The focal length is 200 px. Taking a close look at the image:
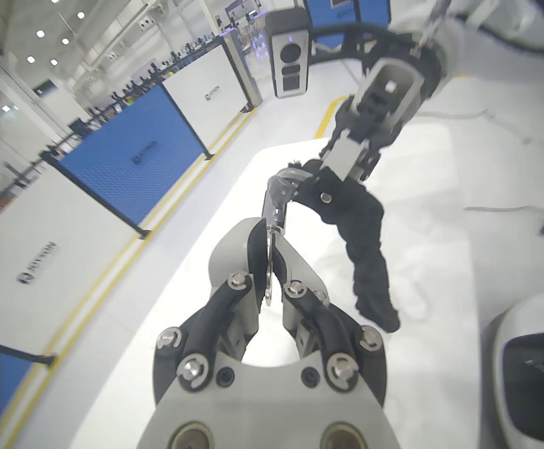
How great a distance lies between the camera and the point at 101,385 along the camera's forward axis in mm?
1374

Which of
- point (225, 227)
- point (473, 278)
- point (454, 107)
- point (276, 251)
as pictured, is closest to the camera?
point (276, 251)

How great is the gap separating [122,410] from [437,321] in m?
0.541

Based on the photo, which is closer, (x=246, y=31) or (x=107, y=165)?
(x=107, y=165)

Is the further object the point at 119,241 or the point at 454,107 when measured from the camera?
the point at 119,241

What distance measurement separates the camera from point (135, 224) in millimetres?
2428

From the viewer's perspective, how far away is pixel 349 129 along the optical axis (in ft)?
0.456

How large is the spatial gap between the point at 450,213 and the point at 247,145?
107.57 inches

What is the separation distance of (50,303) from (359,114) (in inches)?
113.25

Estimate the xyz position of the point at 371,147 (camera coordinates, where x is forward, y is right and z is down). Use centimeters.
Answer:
(14.0, 7.2, -6.0)

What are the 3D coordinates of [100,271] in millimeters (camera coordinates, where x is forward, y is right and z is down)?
(2166, -1855, 426)

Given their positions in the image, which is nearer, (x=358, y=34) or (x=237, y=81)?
(x=358, y=34)

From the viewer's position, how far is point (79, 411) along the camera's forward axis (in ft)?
4.322

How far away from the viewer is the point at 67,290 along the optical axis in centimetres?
193.7

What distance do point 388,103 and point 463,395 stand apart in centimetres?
31.4

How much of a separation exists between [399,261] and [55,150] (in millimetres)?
2745

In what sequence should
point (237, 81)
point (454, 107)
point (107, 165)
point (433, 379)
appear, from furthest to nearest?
point (237, 81) → point (107, 165) → point (454, 107) → point (433, 379)

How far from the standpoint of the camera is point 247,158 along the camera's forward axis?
2.491 metres

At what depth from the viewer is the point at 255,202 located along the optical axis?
578 millimetres

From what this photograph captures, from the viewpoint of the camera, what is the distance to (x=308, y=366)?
0.062 m

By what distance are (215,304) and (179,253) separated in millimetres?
2032

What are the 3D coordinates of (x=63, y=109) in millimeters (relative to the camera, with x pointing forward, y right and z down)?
(4025, -4469, -2701)

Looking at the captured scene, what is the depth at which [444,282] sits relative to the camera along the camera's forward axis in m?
0.282
